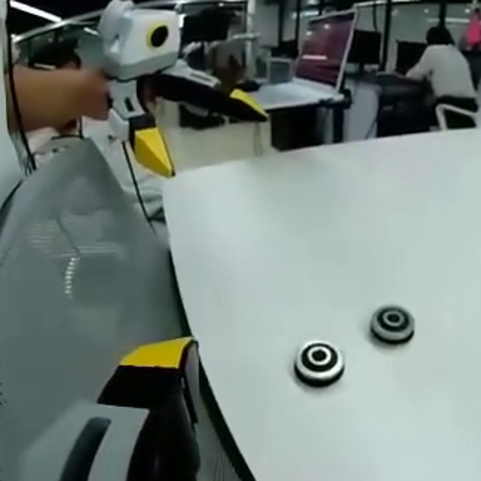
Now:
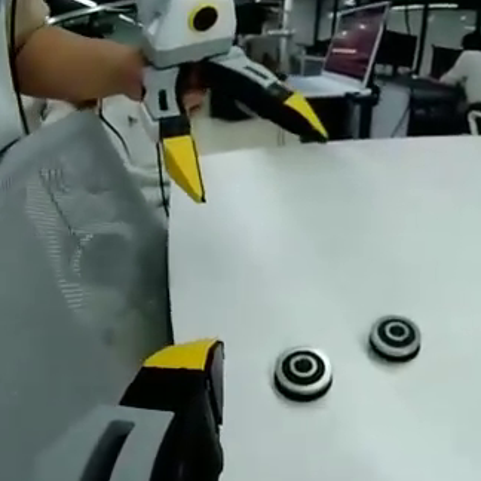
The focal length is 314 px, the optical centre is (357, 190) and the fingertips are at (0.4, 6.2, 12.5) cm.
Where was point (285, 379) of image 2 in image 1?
[304, 367]
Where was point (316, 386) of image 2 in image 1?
[331, 373]
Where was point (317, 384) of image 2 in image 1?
[332, 370]
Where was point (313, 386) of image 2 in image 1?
[329, 373]
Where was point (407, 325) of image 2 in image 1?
[402, 313]
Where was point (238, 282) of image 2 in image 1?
[243, 286]
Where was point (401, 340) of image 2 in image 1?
[398, 326]
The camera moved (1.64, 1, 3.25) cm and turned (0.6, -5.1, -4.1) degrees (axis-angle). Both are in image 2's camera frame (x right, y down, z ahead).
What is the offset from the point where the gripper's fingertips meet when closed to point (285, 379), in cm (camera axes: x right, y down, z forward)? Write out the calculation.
Same point in image 1: (304, 367)
Lens distortion: large, but it mostly cancels out here
Corrected for the turn = (304, 367) rotated by (-0.6, 5.1, 4.1) degrees = (320, 366)
Shift in x = 320 − 285 = 35 px
Pixels from centre = 320 − 357 = -37 px
Depth = (focal length × move right − pixels from centre × move ahead) / shift = (314 × 1.64 − (-37) × 3.25) / 35 = (514.96 − (-120.25)) / 35 = 635.21 / 35 = 18.1 cm
Right of the camera ≈ -4.8 cm
Down from the camera ≈ 12.8 cm
Offset = (right, down, depth) − fingertips = (-4.8, 12.8, 18.1) − (0.4, 6.2, 12.5) = (-5.2, 6.6, 5.6) cm
Between the fingers? no
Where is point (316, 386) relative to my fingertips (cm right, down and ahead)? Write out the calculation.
Same point in image 1: (331, 373)
Lens distortion: large, but it mostly cancels out here
Corrected for the turn = (331, 373) rotated by (-0.6, 5.1, 4.1) degrees = (346, 375)
Shift in x = 346 − 316 = 30 px
Pixels from centre = 346 − 357 = -11 px
Depth = (focal length × move right − pixels from centre × move ahead) / shift = (314 × 1.64 − (-11) × 3.25) / 30 = (514.96 − (-35.75)) / 30 = 550.71 / 30 = 18.4 cm
Right of the camera ≈ -2.8 cm
Down from the camera ≈ 13.5 cm
Offset = (right, down, depth) − fingertips = (-2.8, 13.5, 18.4) − (0.4, 6.2, 12.5) = (-3.2, 7.3, 5.9) cm
Between the fingers? no
